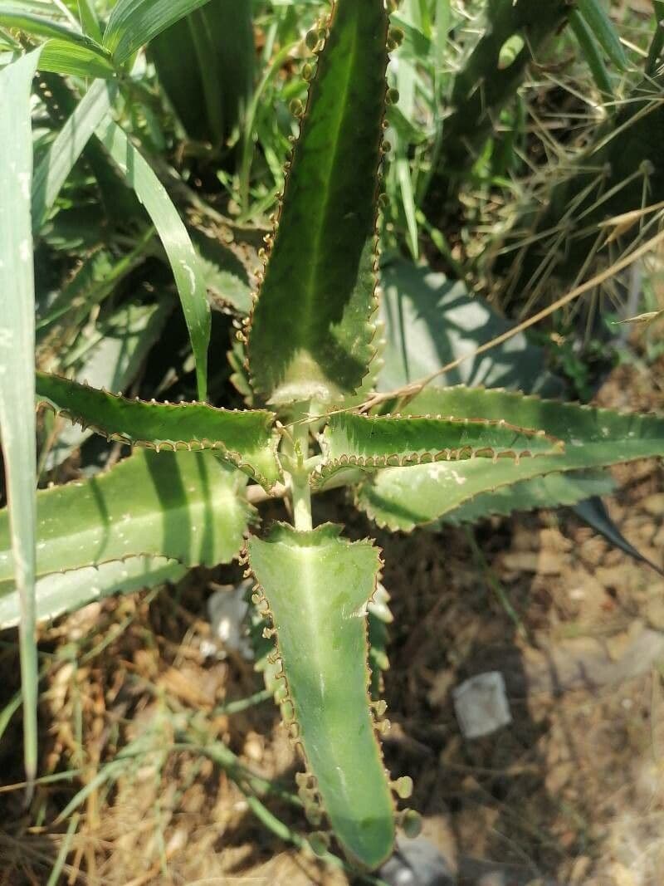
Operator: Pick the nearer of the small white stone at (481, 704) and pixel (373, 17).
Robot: pixel (373, 17)
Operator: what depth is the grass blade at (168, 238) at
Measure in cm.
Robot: ~35.4 centimeters
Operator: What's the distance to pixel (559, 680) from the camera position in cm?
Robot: ~52.6 centimeters
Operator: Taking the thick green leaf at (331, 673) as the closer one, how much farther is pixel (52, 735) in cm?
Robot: ~17.0 centimeters
